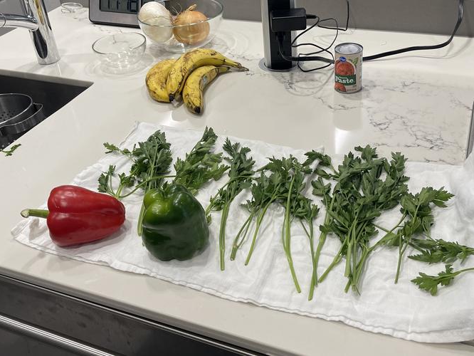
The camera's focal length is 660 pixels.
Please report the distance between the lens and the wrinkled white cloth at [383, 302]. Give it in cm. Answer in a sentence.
The estimated depth of the wrinkled white cloth at [383, 302] from the camera is 77.3 centimetres.
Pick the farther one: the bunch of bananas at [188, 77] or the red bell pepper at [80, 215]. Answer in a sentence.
Of the bunch of bananas at [188, 77] and the red bell pepper at [80, 215], the camera is farther from the bunch of bananas.
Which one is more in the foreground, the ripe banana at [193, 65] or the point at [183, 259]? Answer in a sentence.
In the depth comparison of the ripe banana at [193, 65] and the point at [183, 259], the closer one is the point at [183, 259].
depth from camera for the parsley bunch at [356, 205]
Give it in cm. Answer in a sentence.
From the lens, the parsley bunch at [356, 205] is about 86.1 centimetres away.
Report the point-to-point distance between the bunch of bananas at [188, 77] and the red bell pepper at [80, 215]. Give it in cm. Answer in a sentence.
The actual distance between the bunch of bananas at [188, 77] and the red bell pepper at [80, 215] is close to 40.8 centimetres.
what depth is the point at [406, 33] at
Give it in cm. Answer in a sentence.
The point at [406, 33] appears at a camera distance of 132.9 centimetres.
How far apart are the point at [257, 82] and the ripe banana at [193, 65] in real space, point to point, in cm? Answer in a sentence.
The point at [257, 82] and the ripe banana at [193, 65] sit about 12.1 centimetres from each other.
